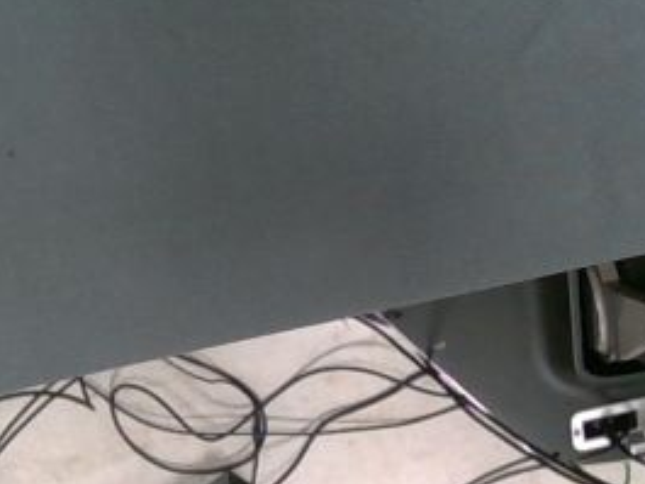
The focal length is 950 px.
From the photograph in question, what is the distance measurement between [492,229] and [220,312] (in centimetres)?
7.1

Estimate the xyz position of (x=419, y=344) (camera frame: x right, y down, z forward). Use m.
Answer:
(0.098, 0.103, 0.948)

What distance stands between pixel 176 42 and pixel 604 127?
10.0 centimetres

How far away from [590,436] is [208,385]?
0.575 meters

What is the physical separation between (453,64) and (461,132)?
1.6 cm

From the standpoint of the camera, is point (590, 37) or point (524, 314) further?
point (524, 314)

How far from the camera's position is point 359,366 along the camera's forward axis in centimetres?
135.3

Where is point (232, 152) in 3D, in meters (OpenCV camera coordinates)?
(-0.021, -0.020, 0.222)

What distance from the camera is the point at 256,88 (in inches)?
8.46

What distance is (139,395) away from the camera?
135.7 centimetres

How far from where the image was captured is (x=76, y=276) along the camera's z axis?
23.3 cm

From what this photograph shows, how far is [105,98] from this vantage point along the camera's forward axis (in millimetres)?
213

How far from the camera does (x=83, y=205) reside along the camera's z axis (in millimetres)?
224

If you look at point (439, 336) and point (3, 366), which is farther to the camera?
point (439, 336)

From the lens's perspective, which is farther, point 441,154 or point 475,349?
point 475,349

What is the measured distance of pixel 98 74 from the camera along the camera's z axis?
8.28 inches

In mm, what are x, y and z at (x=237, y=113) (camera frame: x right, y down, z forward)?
(-19, -28, 217)

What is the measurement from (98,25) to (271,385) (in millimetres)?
1183

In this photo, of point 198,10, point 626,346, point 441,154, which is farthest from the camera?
point 626,346

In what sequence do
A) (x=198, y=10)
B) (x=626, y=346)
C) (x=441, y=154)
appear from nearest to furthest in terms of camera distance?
(x=198, y=10) < (x=441, y=154) < (x=626, y=346)

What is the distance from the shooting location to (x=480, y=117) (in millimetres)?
223

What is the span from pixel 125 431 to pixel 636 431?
746 millimetres

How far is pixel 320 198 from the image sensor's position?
0.751ft
